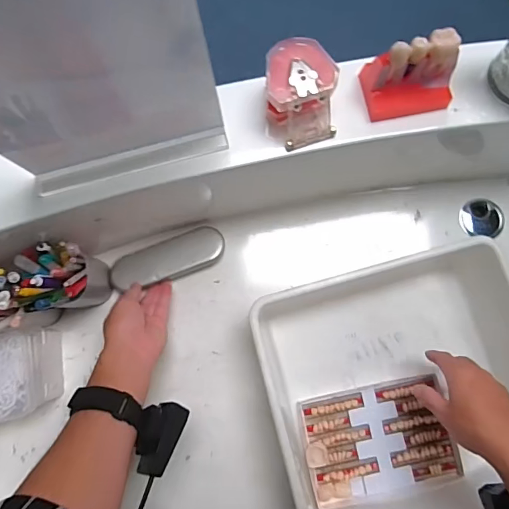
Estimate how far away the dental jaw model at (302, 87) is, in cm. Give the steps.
Endpoints: (302, 37), (302, 147)
True span ≈ 11.8 cm
Apparent span = 147 - 37 = 110 px
Focal length ≈ 420 px
Depth = focal length * true span / apparent span = 420 * 11.8 / 110 = 45.1 cm
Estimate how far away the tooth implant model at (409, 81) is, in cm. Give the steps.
Endpoints: (358, 79), (458, 53)
True span ≈ 10.9 cm
Apparent span = sqrt((458 - 358)^2 + (79 - 53)^2) = 103 px
Depth = focal length * true span / apparent span = 420 * 10.9 / 103 = 44.4 cm
